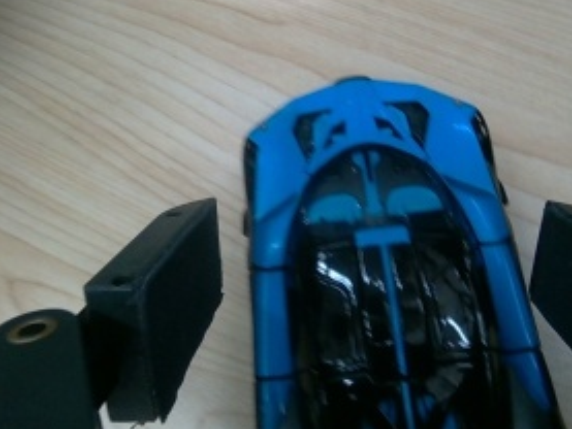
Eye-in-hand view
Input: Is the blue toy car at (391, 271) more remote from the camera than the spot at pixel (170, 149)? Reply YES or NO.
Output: NO.
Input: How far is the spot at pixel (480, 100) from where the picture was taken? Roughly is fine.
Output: ~6 inches.
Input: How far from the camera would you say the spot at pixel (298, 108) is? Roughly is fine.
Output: ~4 inches.
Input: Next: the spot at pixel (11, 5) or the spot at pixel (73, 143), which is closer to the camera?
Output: The spot at pixel (73, 143).
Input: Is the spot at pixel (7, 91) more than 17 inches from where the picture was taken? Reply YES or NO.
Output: NO.
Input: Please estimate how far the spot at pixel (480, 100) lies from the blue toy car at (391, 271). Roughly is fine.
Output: ~4 inches.
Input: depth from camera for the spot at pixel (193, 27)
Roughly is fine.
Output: ~7 inches.
